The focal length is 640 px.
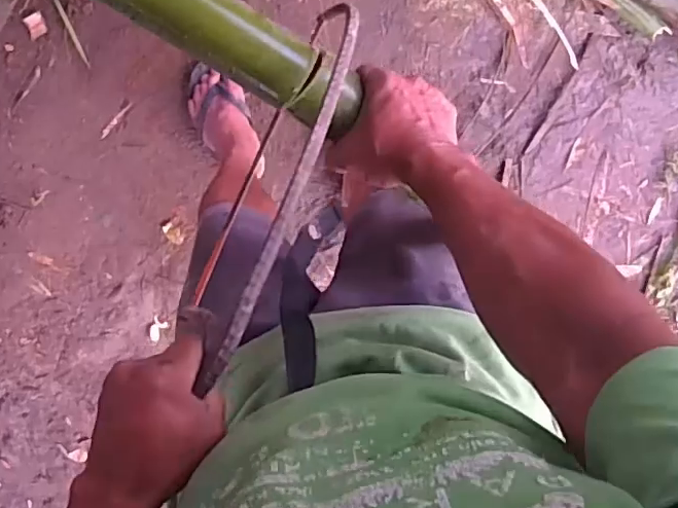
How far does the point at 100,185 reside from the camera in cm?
119.0

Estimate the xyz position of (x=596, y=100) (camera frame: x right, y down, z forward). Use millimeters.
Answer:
(515, -300, 1167)

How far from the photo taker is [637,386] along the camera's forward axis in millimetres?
267

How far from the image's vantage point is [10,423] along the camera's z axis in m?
1.333

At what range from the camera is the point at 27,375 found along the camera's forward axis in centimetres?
128.3

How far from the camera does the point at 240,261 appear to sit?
100.6cm

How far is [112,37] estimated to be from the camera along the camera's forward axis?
1076 mm

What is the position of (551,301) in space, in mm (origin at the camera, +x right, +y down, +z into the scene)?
(120, 28, 346)

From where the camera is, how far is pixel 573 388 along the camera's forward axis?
326 millimetres

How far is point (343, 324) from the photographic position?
0.503 metres

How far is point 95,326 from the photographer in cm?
127.3

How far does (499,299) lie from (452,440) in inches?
4.92

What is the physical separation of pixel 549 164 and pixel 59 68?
97.9 centimetres

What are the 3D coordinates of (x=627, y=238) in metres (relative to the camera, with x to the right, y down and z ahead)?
(0.641, -0.026, 1.308)
